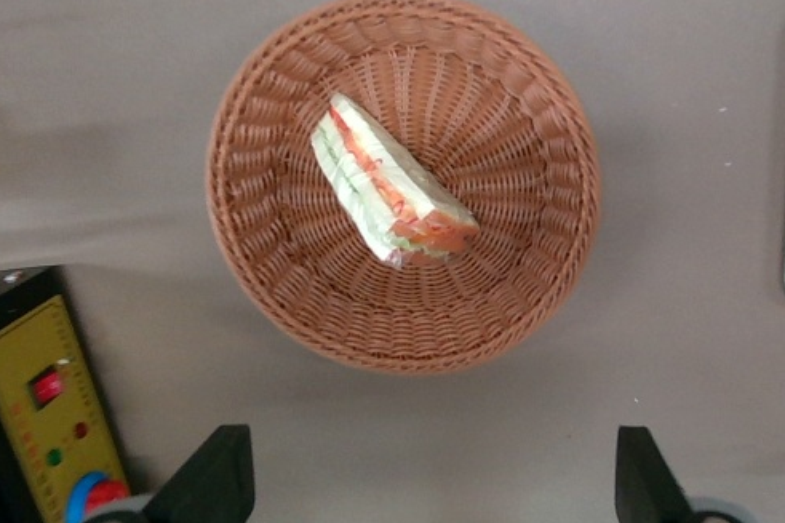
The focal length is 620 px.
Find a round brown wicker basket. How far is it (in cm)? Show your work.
Position in the image: (440, 69)
Endpoints: (208, 183), (598, 183)
Apparent size = 598 - 208 = 390 px
Real size: about 29.1 cm
Distance = focal length * real size / apparent size = 620 * 29.1 / 390 = 46.3 cm
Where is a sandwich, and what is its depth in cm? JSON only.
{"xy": [408, 219], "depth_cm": 40.3}
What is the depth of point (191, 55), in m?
0.482
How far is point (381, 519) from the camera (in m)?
0.628
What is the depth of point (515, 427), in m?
0.595
